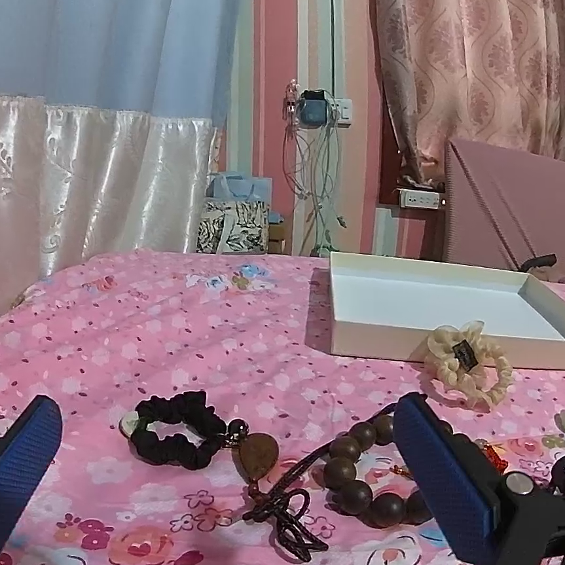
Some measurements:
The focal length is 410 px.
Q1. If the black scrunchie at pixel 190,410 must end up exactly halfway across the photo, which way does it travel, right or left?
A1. Right

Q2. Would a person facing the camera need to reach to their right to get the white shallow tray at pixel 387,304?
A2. No

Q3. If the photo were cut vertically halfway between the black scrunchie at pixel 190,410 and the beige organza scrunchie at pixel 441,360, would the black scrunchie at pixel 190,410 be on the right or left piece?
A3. Left

